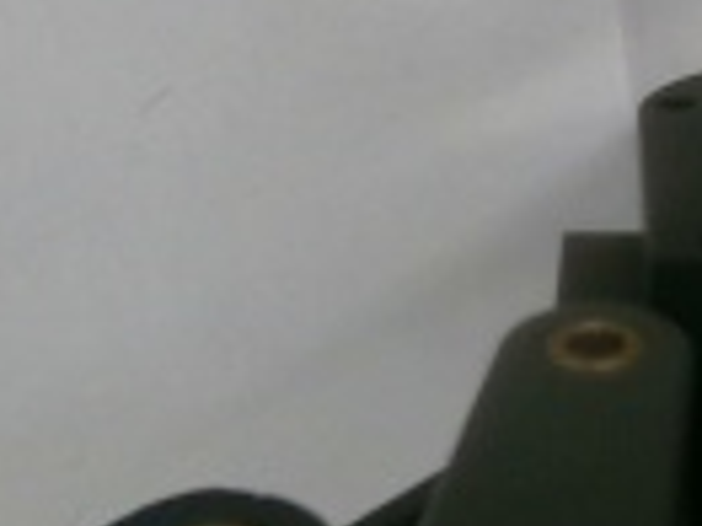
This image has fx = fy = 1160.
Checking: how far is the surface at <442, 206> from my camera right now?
171 mm.
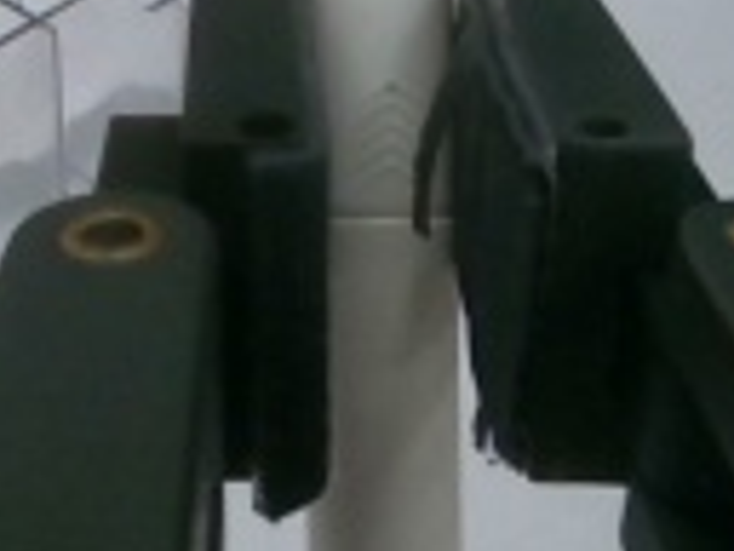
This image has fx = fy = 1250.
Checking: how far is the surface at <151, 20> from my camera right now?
273 mm.
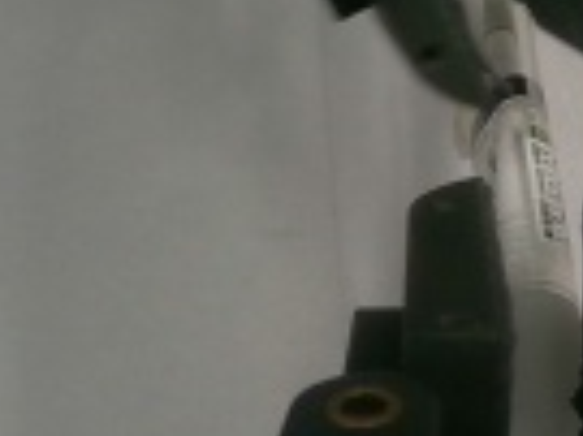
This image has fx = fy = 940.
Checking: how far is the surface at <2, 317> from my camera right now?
186 mm.
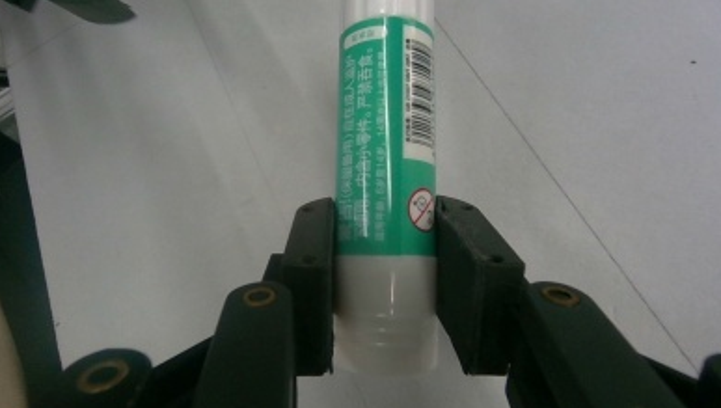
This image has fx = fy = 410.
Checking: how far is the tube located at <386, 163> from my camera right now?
80 mm.
